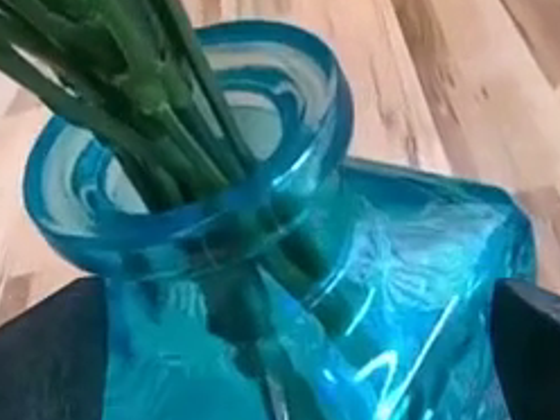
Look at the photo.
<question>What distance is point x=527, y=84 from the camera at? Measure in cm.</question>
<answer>About 27.6 centimetres</answer>
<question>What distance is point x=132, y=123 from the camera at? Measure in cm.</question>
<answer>About 8.7 centimetres</answer>
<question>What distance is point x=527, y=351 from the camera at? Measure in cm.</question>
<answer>About 9.7 centimetres</answer>
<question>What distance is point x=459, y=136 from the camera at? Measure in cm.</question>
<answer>About 26.7 centimetres</answer>
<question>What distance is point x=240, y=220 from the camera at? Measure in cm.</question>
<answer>About 9.4 centimetres</answer>
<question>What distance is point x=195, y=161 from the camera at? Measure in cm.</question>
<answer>About 9.3 centimetres</answer>
